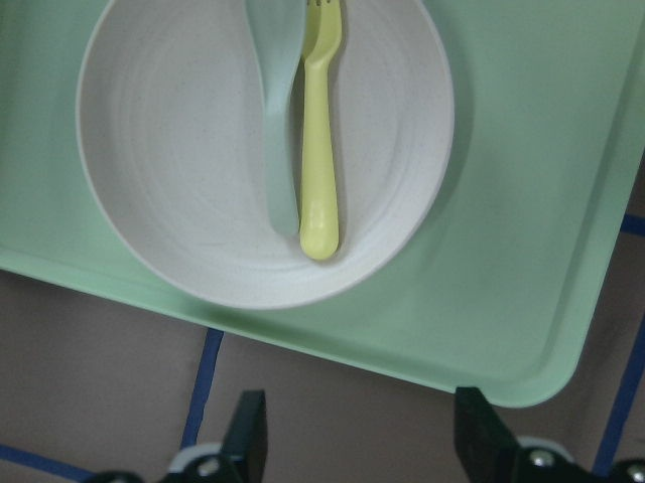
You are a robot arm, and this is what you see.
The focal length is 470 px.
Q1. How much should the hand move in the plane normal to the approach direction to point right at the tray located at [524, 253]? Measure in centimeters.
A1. 10.1 cm to the right, 4.1 cm up

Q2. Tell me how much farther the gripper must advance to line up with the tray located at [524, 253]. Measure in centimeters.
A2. 11.3 cm

